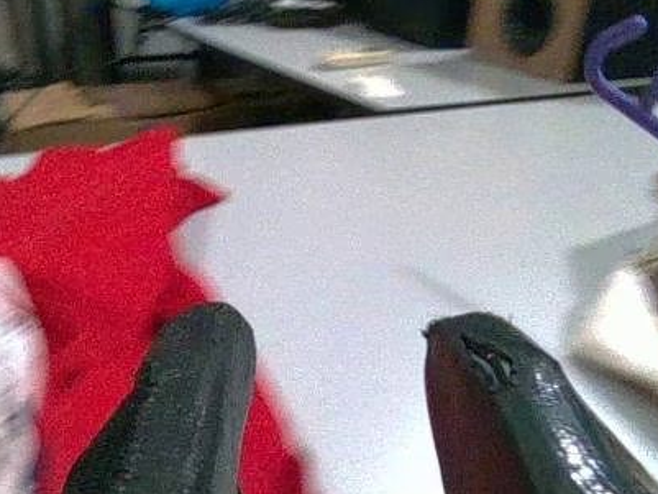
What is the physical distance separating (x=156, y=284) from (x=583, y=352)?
19.3 cm

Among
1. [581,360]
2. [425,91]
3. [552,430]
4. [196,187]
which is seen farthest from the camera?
[425,91]

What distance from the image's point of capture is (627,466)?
0.213 ft

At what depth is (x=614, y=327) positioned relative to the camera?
291mm

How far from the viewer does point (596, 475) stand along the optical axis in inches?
2.45

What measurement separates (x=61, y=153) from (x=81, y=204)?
122 mm

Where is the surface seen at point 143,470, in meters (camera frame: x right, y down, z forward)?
(-0.017, 0.021, 0.060)

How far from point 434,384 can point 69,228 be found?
268 millimetres

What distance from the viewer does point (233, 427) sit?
7.3cm

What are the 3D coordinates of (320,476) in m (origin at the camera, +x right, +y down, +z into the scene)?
(-0.003, 0.081, 0.232)

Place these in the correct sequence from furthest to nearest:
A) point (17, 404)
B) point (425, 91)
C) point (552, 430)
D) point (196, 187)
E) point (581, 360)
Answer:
point (425, 91)
point (196, 187)
point (581, 360)
point (17, 404)
point (552, 430)

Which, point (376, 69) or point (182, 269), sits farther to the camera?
point (376, 69)

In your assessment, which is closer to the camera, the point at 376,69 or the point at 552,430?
the point at 552,430

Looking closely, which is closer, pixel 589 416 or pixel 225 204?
pixel 589 416

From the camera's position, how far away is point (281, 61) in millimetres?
965

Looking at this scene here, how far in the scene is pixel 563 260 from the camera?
39.9 centimetres

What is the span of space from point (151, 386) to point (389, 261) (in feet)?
1.057

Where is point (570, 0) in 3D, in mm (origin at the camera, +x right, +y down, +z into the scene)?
(321, -328, 943)

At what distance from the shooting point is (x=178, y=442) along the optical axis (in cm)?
6.3

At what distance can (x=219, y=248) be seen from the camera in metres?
0.395

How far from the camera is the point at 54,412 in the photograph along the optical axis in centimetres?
18.7
